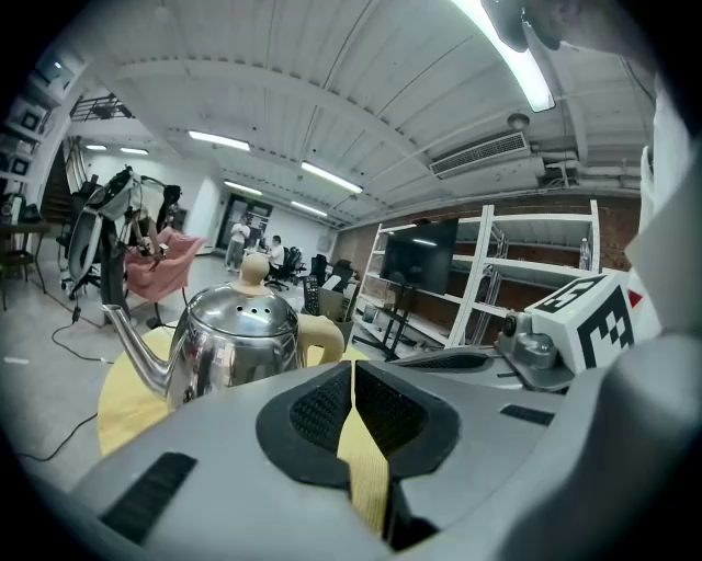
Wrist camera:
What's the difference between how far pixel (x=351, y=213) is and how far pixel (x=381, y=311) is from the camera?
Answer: About 3.41 metres further away.
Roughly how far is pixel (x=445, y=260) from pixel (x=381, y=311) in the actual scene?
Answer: The distance is about 0.99 metres.
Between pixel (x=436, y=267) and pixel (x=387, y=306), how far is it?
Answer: It comes to 0.84 metres.
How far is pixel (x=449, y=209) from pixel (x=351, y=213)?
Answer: I get 3.54 metres.
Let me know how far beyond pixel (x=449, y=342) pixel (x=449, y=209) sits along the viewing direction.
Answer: Approximately 1.13 metres.
